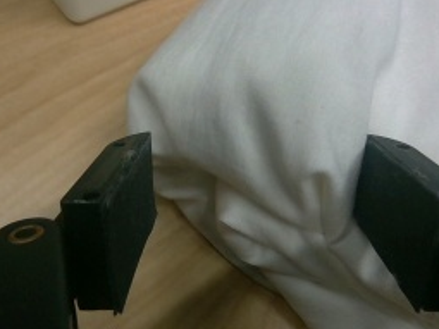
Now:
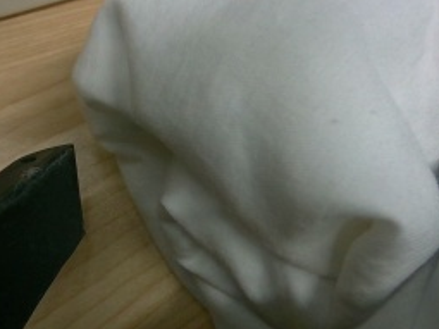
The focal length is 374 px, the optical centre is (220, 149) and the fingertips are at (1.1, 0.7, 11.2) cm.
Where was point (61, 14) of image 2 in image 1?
[124, 16]
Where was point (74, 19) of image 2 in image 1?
[134, 18]
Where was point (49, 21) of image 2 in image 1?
[117, 21]
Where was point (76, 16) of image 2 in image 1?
[136, 16]
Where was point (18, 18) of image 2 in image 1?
[96, 21]
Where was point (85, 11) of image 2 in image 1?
[140, 12]
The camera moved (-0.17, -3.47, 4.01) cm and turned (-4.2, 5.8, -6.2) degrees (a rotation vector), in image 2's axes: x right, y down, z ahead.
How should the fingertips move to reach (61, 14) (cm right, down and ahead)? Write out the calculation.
In image 1: (124, 16)
Lens distortion: small
Corrected for the turn = (124, 16) rotated by (4.2, -5.8, 6.2) degrees = (96, -33)
Disparity in y = -33 - 14 = -47 px
Pixels from centre = -33 - 149 = -182 px
Depth = (focal length × move down - pixels from centre × move ahead) / disparity = (374 × (-3.47) - (-182) × 4.01) / (-47) = (-1297.78 - (-729.82)) / (-47) = -567.96 / (-47) = 12.1 cm
Right of the camera = (x - centre x) × depth / focal length = (61 - 220) × 12.1 / 374 = -5.1 cm
Down from the camera = (y - centre y) × depth / focal length = (14 - 149) × 12.1 / 374 = -4.4 cm
Offset = (right, down, depth) - fingertips = (-5.1, -4.4, 12.1) - (1.1, 0.7, 11.2) = (-6.2, -5.1, 0.9) cm
Would closing now pinch that exact spot? no
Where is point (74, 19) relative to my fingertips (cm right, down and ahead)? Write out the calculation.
In image 1: (134, 18)
Lens distortion: small
Corrected for the turn = (134, 18) rotated by (4.2, -5.8, 6.2) degrees = (107, -29)
Disparity in y = -29 - 19 = -48 px
Pixels from centre = -29 - 149 = -178 px
Depth = (focal length × move down - pixels from centre × move ahead) / disparity = (374 × (-3.47) - (-178) × 4.01) / (-48) = (-1297.78 - (-713.78)) / (-48) = -584 / (-48) = 12.2 cm
Right of the camera = (x - centre x) × depth / focal length = (74 - 220) × 12.2 / 374 = -4.8 cm
Down from the camera = (y - centre y) × depth / focal length = (19 - 149) × 12.2 / 374 = -4.2 cm
Offset = (right, down, depth) - fingertips = (-4.8, -4.2, 12.2) - (1.1, 0.7, 11.2) = (-5.9, -4.9, 1.0) cm
Would closing now pinch that exact spot? no
